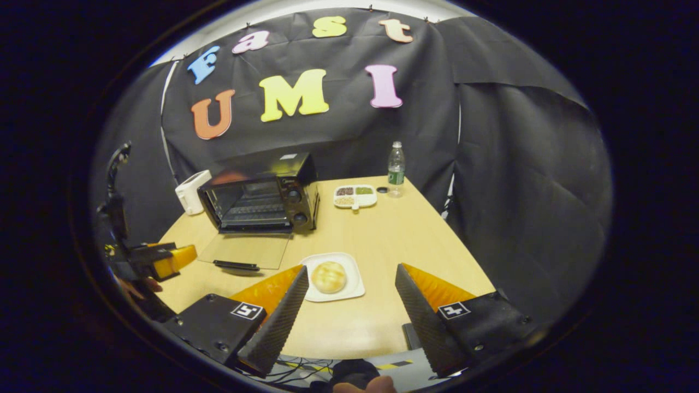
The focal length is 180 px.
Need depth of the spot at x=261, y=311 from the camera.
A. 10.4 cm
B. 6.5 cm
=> B.
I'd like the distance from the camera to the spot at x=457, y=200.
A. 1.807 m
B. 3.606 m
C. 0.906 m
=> C.
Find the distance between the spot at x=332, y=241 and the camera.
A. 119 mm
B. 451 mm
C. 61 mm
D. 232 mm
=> B.
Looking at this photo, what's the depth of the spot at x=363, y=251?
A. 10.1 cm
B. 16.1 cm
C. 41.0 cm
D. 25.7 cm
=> C.
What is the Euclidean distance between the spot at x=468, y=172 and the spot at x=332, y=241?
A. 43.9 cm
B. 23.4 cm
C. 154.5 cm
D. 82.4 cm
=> D.
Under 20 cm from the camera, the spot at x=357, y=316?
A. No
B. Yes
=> A.
